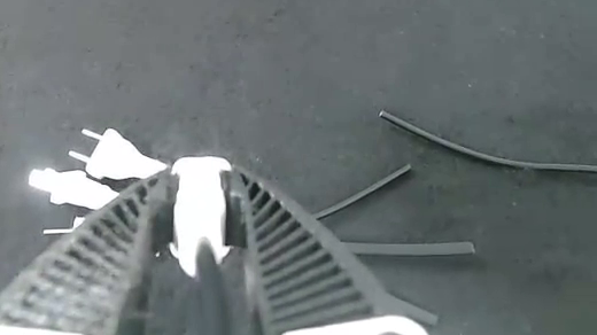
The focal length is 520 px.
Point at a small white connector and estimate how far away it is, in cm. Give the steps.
Location: (116, 158)
Opposite edges: (105, 177), (129, 141)
Size in the image = sqrt((129 - 105)**2 + (177 - 141)**2) = 43 px
True size ~ 2.0 cm
Distance = focal length * true size / size in the image = 520 * 2.0 / 43 = 24.2 cm
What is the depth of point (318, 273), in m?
0.089
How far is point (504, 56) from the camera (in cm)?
25.0
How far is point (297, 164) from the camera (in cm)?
23.9
